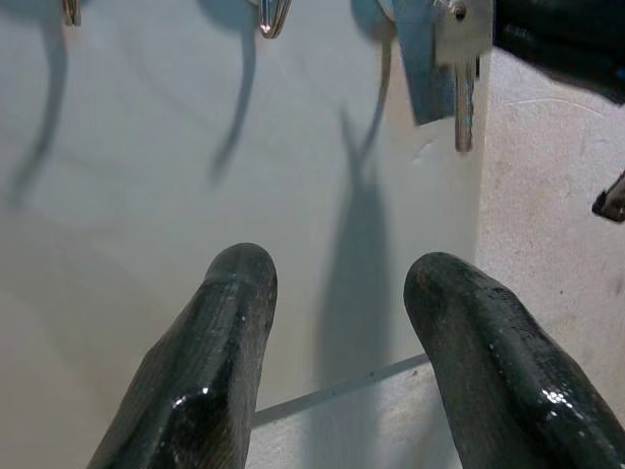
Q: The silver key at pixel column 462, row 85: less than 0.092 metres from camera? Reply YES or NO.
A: NO
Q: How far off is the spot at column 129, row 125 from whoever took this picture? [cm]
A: 13.0 centimetres
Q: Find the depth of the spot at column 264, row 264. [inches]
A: 3.6 inches
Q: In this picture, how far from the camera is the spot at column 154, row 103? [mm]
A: 132 millimetres
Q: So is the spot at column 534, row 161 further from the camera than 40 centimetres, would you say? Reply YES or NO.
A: NO
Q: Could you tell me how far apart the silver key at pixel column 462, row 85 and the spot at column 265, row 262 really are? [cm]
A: 12.9 centimetres
